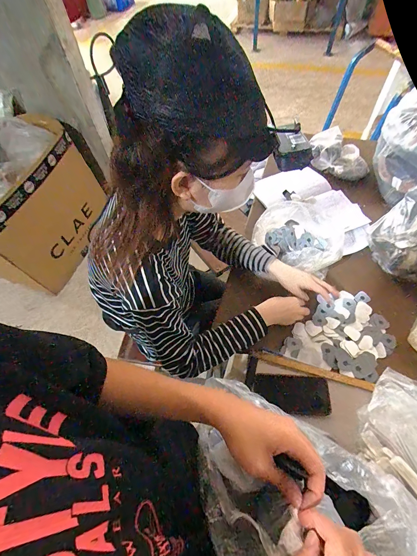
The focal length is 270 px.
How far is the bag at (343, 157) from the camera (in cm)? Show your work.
Edges: (311, 163), (367, 163)
Actual size parallel to the image plane: about 21.1 cm
Size in pixels = 367 - 311 = 56 px
Distance = focal length * actual size / size in pixels = 270 * 21.1 / 56 = 101.7 cm
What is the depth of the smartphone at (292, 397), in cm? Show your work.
Edges: (252, 389), (329, 394)
Actual size parallel to the image plane: about 17.2 cm
Size in pixels = sqrt((329 - 252)^2 + (394 - 389)^2) = 77 px
Distance = focal length * actual size / size in pixels = 270 * 17.2 / 77 = 60.3 cm
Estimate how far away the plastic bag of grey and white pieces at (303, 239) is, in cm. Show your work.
Edges: (264, 210), (340, 259)
Actual size parallel to the image plane: about 26.5 cm
Size in pixels = sqrt((340 - 264)^2 + (259 - 210)^2) = 90 px
Distance = focal length * actual size / size in pixels = 270 * 26.5 / 90 = 79.5 cm
